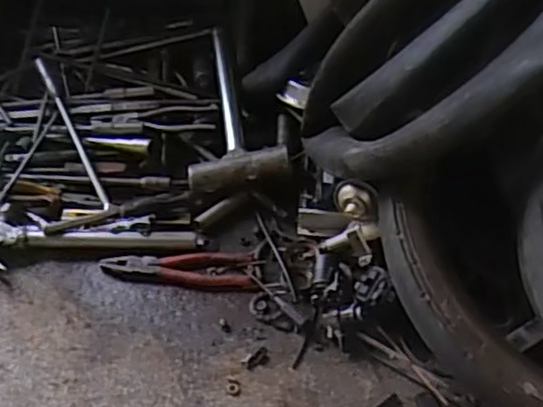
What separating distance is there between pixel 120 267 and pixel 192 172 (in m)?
0.17

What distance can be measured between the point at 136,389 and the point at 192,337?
0.09 meters

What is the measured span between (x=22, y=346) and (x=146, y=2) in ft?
2.23

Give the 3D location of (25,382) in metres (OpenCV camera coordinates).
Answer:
(-0.284, 0.206, 0.761)

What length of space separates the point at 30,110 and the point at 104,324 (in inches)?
16.82

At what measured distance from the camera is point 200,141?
1.05m

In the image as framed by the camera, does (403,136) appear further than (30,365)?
No

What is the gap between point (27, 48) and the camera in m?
1.14

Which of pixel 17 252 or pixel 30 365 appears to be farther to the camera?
pixel 17 252

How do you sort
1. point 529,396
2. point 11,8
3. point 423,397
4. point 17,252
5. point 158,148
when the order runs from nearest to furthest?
point 529,396, point 423,397, point 17,252, point 158,148, point 11,8

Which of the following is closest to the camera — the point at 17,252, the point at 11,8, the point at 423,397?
the point at 423,397

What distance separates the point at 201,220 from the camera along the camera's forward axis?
935mm

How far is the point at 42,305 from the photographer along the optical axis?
0.84 metres

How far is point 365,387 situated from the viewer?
77.9 cm

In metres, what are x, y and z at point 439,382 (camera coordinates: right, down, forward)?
(0.194, 0.207, 0.787)

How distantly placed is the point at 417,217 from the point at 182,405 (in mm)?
335

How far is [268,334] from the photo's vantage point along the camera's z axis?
82.4 cm

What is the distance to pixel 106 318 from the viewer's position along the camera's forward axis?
0.83 m

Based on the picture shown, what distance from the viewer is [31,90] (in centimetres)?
111.4

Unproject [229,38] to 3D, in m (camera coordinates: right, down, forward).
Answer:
(-0.071, -0.277, 1.127)

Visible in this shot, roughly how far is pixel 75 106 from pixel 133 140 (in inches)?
4.92

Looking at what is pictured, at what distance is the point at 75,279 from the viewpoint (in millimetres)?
869

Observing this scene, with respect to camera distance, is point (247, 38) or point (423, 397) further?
point (247, 38)
